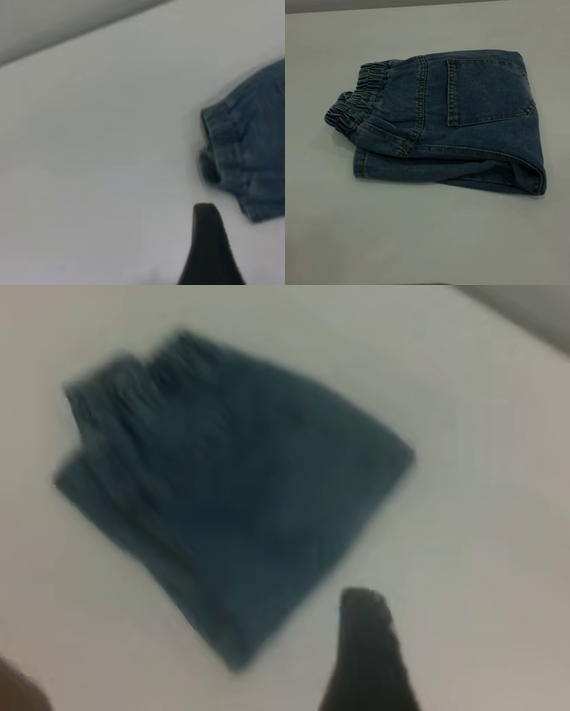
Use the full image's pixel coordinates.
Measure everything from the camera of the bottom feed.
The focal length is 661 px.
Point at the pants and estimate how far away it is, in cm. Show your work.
Location: (234, 483)
Edge pixels: (104, 365), (332, 567)
Apparent size = √((332 − 104)² + (567 − 365)²) = 305 px
True size ≈ 29.3 cm
Depth = focal length × true size ÷ apparent size = 661 × 29.3 ÷ 305 = 63.5 cm
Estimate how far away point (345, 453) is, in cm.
64.2
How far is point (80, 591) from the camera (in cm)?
57.3
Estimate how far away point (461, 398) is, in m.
0.70
